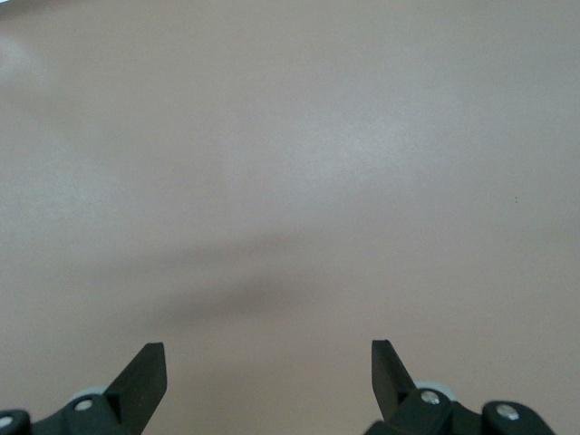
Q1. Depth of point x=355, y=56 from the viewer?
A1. 0.566 metres.

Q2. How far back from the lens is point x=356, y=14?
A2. 0.560 metres.

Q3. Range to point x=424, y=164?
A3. 0.578 metres.

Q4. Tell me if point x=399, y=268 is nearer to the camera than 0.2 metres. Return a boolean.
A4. False

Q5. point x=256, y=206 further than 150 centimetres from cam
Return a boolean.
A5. False

